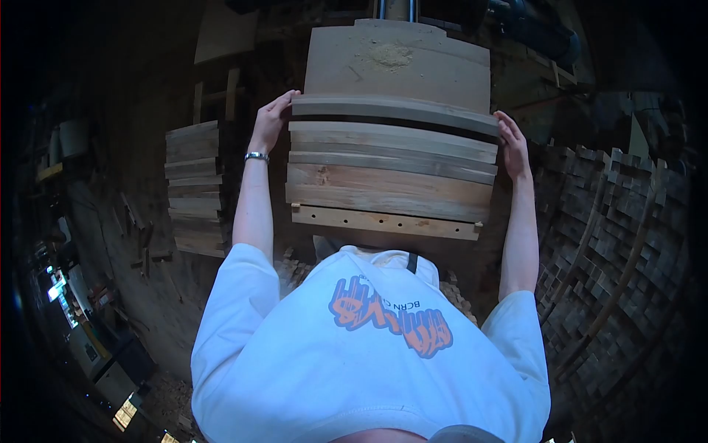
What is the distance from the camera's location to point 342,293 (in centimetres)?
30.6

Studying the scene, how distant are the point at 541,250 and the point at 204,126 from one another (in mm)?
1827

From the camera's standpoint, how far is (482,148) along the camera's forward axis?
1.385 feet

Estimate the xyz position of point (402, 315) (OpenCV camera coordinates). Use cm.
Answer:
(6.5, 13.6, 31.5)

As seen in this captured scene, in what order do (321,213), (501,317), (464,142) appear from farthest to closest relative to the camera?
1. (321,213)
2. (464,142)
3. (501,317)

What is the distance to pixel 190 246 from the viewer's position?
104.8 centimetres

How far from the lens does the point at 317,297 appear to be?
30.0 cm

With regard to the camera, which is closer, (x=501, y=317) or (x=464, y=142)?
(x=501, y=317)

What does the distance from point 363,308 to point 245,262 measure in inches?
7.56

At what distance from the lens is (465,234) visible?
0.493m

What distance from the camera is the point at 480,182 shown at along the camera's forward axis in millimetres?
452

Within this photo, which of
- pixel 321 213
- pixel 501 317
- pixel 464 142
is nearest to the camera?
pixel 501 317

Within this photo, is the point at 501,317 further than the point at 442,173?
No

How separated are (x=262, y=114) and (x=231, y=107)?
936 millimetres

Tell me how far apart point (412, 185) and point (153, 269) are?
8.667ft

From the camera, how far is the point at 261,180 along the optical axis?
0.391 m

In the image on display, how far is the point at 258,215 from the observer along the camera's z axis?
1.230 ft

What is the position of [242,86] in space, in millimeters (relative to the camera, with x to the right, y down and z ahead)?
(-670, -785, 993)

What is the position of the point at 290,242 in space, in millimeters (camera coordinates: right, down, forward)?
(-447, 119, 1435)

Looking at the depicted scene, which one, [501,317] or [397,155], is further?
[397,155]

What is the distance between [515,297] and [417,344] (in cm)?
20.7

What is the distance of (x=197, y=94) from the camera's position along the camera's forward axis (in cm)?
99.4

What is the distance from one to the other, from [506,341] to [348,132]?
473 millimetres
